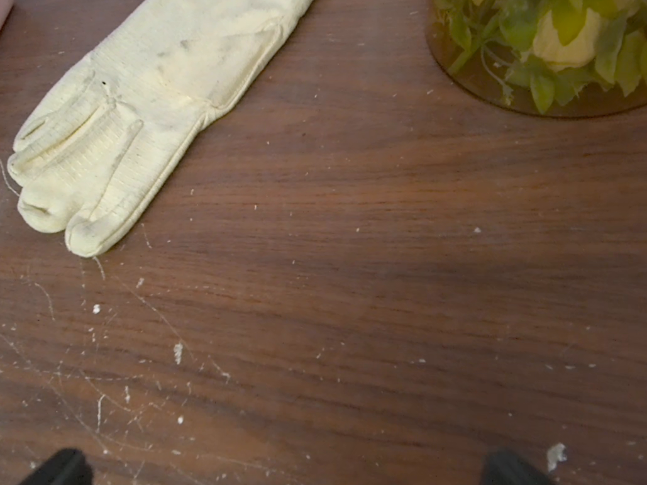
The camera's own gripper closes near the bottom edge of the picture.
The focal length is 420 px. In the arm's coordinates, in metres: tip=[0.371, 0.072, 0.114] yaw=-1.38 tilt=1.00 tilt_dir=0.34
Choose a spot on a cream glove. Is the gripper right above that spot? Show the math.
Cream glove: at (105, 138)
Spot straight below the gripper: (320, 480)
Gap right in the picture ≈ -0.130 m
Gap up in the picture ≈ 0.185 m
Picture right, in the arm's axes = (cos(yaw), sin(yaw)) = (cos(-1.38), sin(-1.38)) = (0.190, -0.982)
Picture up, in the arm's axes = (-sin(yaw), cos(yaw)) = (0.982, 0.190)
Move = gap right · picture right + gap up · picture up = -0.130 · (0.190, -0.982) + 0.185 · (0.982, 0.190) = (0.157, 0.163) m
New position = tip + move = (0.371, 0.072) + (0.157, 0.163) = (0.528, 0.235) m
Length of the move = √(0.157² + 0.163²) = 0.226 m
Lined up (within 0.02 m)? 0.226 ≥ 0.02, so no
